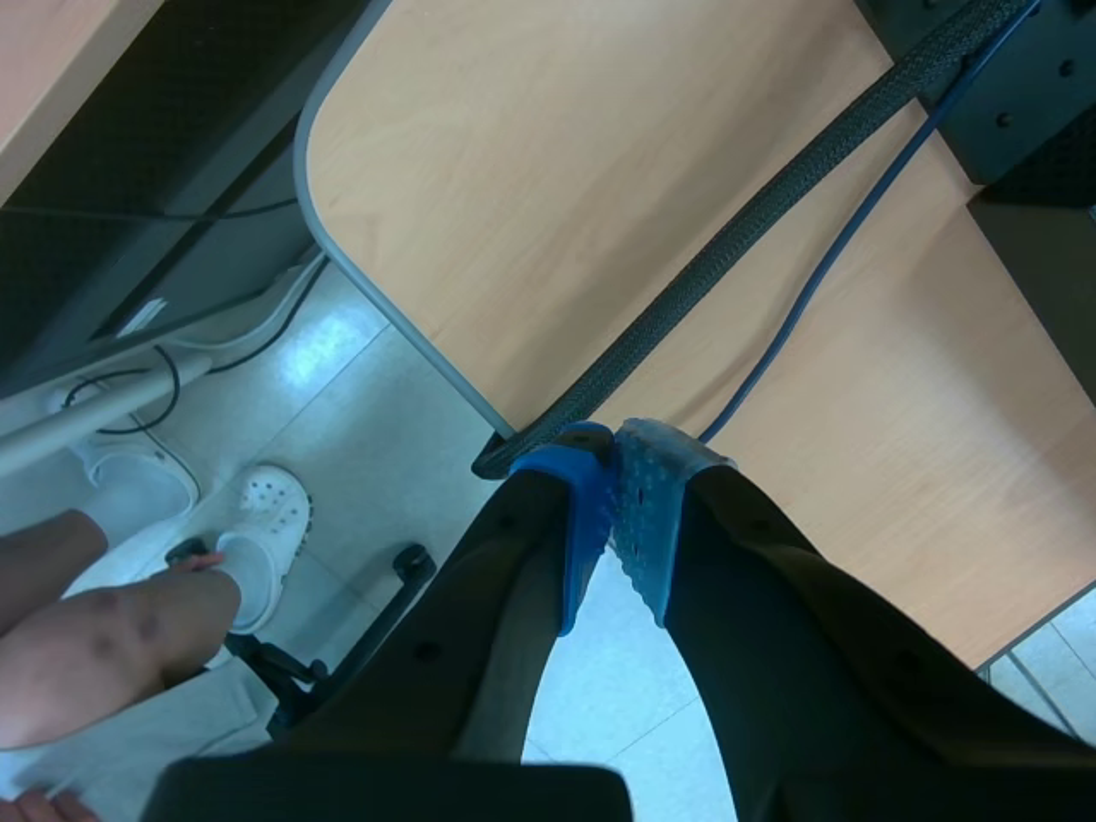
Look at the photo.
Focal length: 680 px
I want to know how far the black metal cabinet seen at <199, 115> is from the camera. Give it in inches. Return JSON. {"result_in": 17}
